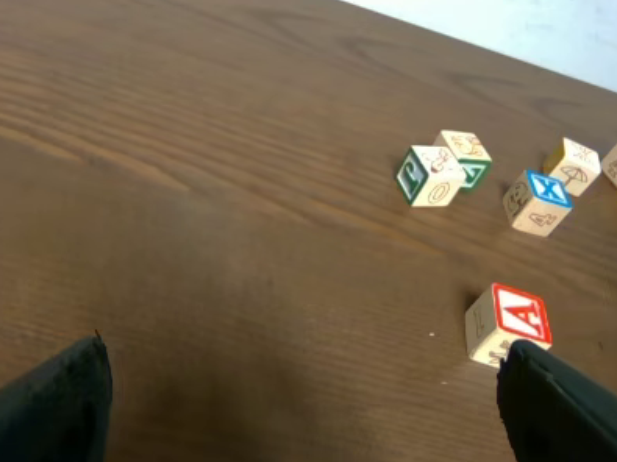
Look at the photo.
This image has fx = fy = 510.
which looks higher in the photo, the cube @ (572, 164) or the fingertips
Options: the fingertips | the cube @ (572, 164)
the cube @ (572, 164)
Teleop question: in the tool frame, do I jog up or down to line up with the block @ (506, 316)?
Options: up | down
down
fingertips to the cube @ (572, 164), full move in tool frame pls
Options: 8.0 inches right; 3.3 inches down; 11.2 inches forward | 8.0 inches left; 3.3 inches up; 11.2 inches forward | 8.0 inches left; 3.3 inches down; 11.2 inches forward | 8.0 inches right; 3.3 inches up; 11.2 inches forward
8.0 inches right; 3.3 inches down; 11.2 inches forward
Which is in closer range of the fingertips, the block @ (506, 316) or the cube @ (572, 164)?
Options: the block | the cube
the block
